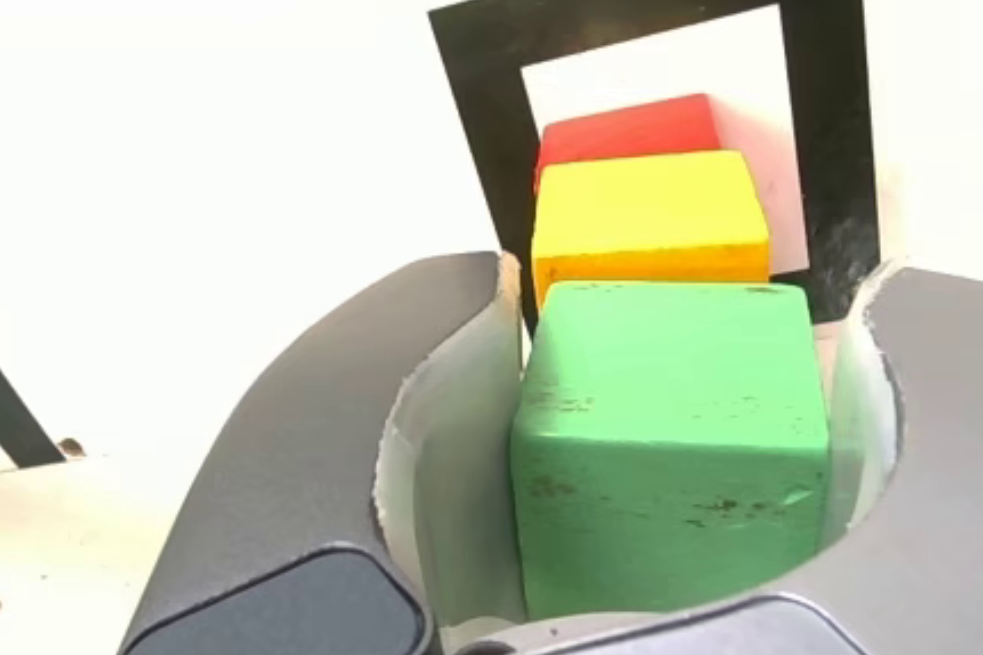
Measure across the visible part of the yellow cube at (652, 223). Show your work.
Physical span ≈ 3.9 cm
Endpoints: (535, 237), (760, 212)
Span in the image = √((760 − 535)² + (237 − 212)²) = 226 px
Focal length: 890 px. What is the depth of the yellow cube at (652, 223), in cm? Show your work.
Depth = focal length × physical span / span in the image = 890 × 3.9 / 226 = 15.4 cm
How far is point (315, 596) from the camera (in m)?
0.07
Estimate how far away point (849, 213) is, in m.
0.23
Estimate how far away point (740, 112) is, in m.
0.22
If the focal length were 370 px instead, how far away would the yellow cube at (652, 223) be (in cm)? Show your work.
Depth = focal length × physical span / span in the image = 370 × 3.9 / 226 = 6.4 cm
